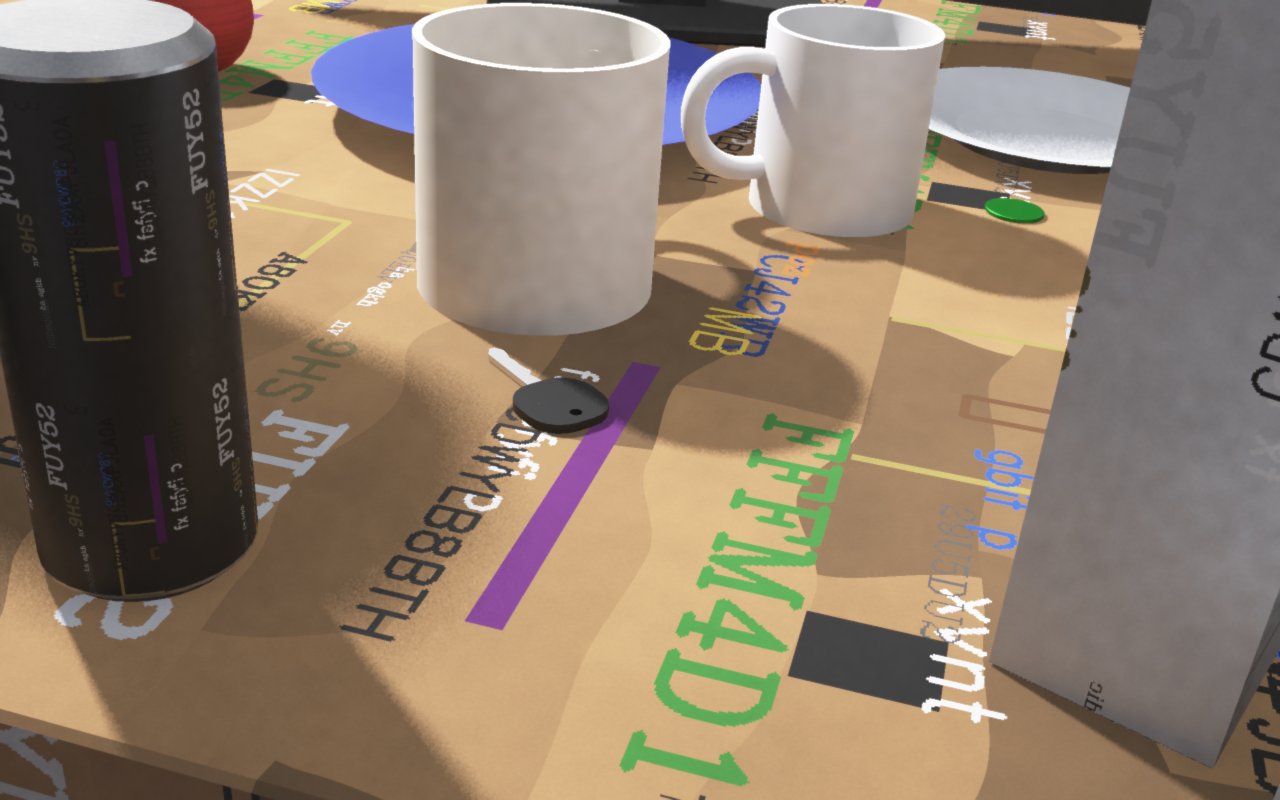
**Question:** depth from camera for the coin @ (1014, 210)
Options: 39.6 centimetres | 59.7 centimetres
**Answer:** 59.7 centimetres

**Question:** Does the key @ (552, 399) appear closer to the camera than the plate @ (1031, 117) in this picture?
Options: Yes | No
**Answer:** Yes

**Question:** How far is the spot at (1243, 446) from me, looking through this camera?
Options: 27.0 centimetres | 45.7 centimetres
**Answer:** 27.0 centimetres

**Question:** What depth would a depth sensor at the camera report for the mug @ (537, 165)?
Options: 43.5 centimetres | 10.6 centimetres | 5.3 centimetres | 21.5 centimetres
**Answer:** 43.5 centimetres

